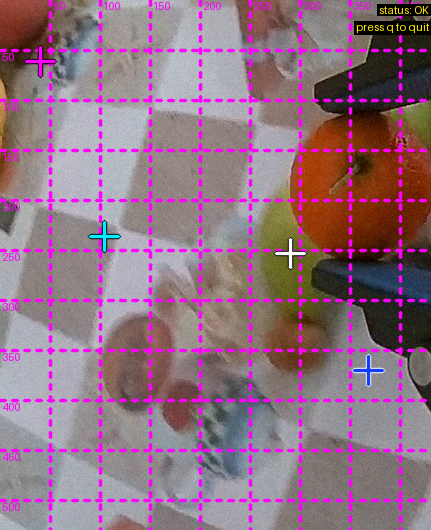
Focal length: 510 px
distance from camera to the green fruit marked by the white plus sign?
Estimated at 7.7 inches.
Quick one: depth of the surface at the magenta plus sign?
I'd say 12.2 inches.
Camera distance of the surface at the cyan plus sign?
About 10.6 inches from the camera.
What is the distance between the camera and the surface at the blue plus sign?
Close to 8.3 inches.
